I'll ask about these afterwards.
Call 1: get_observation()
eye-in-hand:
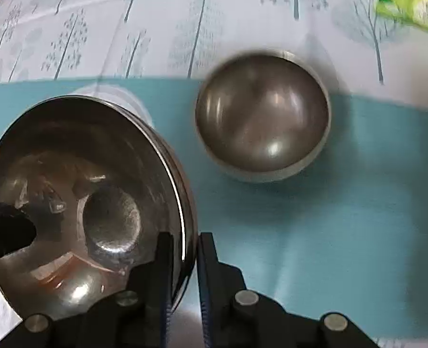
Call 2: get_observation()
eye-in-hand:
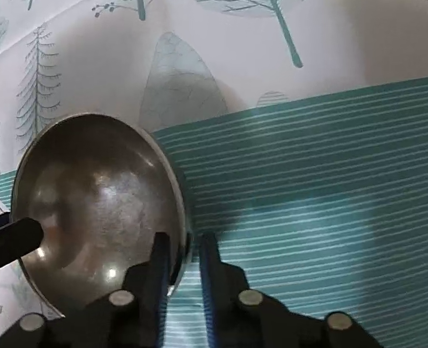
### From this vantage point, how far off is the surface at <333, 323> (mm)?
about 68 mm

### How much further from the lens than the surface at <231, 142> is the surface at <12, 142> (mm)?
about 53 mm

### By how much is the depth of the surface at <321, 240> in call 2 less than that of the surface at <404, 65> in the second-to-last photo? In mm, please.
101 mm

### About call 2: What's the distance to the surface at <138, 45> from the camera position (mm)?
about 187 mm

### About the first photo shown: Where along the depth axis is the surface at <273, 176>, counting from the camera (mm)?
about 209 mm

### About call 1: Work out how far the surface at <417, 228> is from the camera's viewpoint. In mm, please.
about 221 mm

